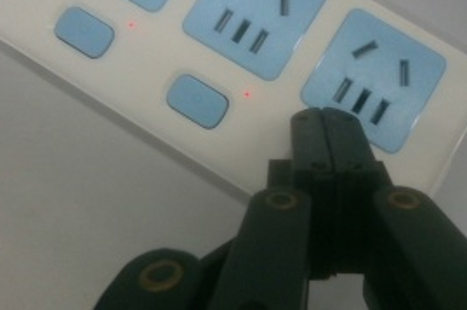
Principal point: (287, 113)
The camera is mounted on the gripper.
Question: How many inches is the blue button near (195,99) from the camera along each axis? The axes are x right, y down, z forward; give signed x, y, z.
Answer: (-1.1, -0.2, 4.5)

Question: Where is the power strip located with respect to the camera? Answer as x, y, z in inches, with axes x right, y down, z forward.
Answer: (-1.0, -1.0, 4.5)

